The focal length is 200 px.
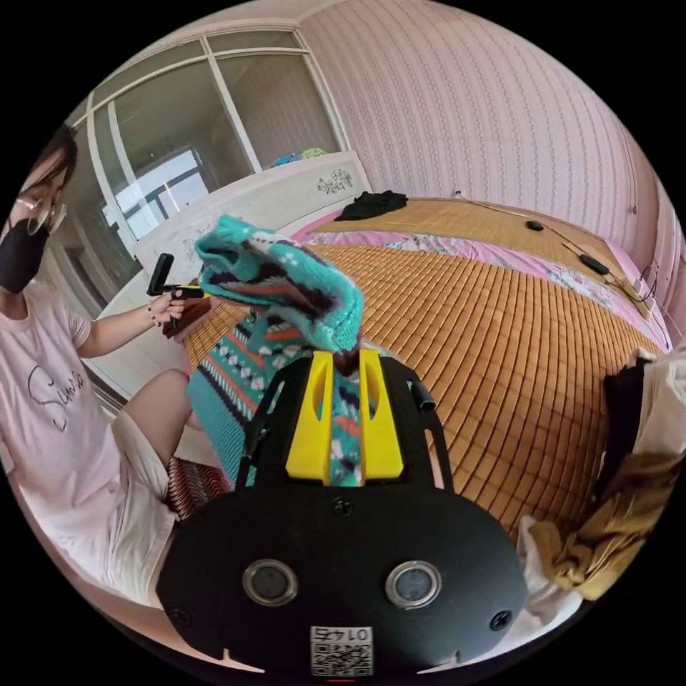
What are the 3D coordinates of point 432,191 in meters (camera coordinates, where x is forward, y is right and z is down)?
(1.225, 0.714, -1.273)

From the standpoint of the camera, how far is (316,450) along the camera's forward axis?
0.065m

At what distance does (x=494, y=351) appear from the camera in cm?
32.6

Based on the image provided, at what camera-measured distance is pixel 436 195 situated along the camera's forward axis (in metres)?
1.233

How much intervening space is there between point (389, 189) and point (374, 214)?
24.80 inches

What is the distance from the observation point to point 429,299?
0.473 m

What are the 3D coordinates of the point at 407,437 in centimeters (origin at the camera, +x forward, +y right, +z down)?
(6.8, 2.3, 3.2)

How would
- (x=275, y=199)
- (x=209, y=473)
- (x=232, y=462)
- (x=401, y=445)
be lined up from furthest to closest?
(x=275, y=199) > (x=209, y=473) > (x=232, y=462) > (x=401, y=445)

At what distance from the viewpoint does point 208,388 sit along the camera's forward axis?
467 millimetres

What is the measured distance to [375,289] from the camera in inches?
22.47

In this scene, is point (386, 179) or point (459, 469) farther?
point (386, 179)

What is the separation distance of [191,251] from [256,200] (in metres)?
0.523

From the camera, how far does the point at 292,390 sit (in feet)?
0.289

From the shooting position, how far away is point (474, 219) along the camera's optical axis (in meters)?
0.793

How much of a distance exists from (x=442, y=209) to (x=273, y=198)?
1110 mm

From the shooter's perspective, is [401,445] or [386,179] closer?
[401,445]

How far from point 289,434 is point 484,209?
60.10 inches

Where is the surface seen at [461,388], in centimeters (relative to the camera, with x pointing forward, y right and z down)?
(30.5, 20.0, 6.5)

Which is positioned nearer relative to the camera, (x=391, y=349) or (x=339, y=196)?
(x=391, y=349)

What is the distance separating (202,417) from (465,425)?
1.858 ft

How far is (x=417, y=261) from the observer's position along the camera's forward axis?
62.0cm

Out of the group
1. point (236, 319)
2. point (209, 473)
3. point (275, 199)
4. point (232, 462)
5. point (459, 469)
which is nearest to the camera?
point (459, 469)

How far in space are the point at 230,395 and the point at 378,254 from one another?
27.21 inches
